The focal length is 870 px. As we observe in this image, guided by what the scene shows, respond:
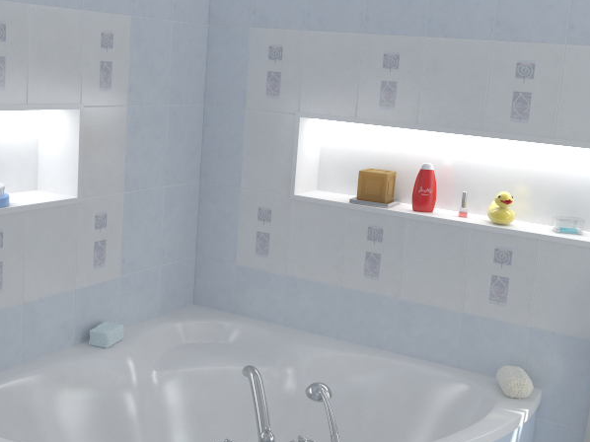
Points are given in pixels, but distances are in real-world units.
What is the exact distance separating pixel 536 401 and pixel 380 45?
1.41 metres

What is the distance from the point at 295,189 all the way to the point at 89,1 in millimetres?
1099

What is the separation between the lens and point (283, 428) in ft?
11.0

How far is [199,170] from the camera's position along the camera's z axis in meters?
3.78

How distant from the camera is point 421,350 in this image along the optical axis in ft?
11.1

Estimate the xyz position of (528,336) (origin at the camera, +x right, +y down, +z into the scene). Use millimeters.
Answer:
(842, 418, 3173)

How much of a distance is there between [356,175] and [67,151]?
1189 mm

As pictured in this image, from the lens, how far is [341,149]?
12.0ft

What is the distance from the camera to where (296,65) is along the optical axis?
3.49 metres

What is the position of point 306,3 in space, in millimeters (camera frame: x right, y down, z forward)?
(44, -856, 3440)

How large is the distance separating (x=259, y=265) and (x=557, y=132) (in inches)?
52.8

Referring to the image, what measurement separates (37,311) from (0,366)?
0.23 metres

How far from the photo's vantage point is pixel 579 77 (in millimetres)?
2973

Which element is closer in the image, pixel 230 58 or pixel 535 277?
pixel 535 277

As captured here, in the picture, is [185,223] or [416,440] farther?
[185,223]

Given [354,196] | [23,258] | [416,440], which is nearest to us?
[23,258]

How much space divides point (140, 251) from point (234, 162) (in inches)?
21.7

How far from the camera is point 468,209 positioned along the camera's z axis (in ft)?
11.2

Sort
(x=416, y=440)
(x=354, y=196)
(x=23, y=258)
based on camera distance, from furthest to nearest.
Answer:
(x=354, y=196) → (x=416, y=440) → (x=23, y=258)

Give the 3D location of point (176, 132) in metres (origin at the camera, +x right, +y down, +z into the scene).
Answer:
(-0.49, -0.36, 3.59)

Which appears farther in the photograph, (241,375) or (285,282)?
(285,282)

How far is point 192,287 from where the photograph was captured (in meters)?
3.87

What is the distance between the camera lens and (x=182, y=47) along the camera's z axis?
11.6 ft
